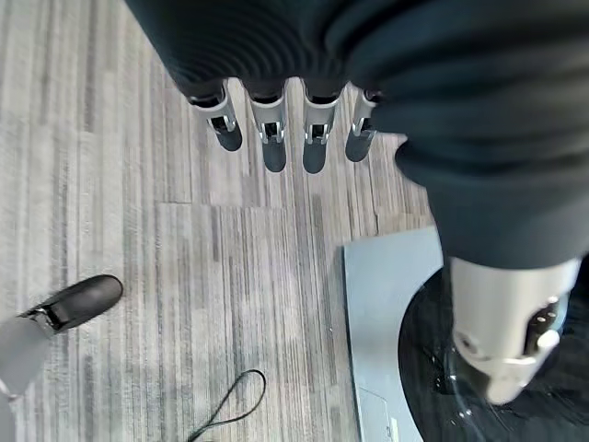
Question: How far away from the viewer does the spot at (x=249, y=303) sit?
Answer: The camera is 25.8in from the spot at (x=249, y=303).

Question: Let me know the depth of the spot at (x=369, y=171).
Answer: That's 36.7in.

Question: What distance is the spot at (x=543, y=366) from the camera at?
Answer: It's roughly 18.0in from the lens.

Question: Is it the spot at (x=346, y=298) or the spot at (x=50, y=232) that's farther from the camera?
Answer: The spot at (x=346, y=298), I'd say.

